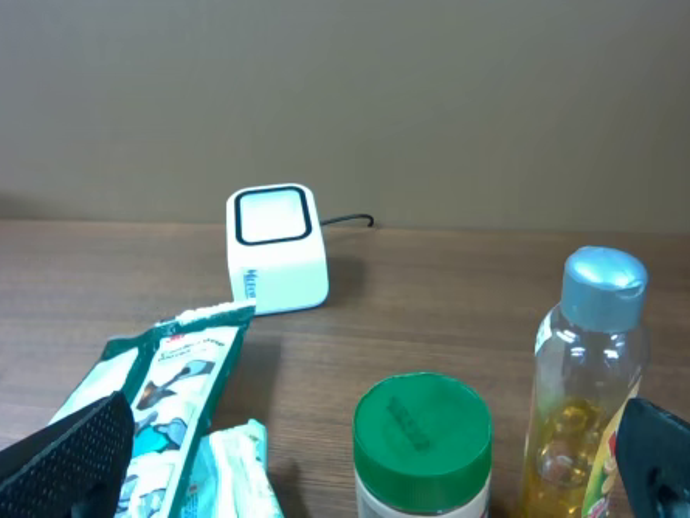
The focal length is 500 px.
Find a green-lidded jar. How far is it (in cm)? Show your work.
Location: (422, 431)
Endpoints: (352, 445), (492, 445)
Span in the image = 492 - 352 = 140 px
True span ~ 6.1 cm
Distance = focal length * true span / span in the image = 500 * 6.1 / 140 = 21.8 cm
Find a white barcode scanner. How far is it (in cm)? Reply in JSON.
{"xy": [275, 247], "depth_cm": 46.2}
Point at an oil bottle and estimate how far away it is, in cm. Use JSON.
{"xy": [585, 379], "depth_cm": 20.1}
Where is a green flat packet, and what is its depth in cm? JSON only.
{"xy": [171, 379], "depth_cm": 33.2}
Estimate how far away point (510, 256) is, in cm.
55.3
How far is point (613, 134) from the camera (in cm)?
54.9
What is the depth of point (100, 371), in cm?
37.7
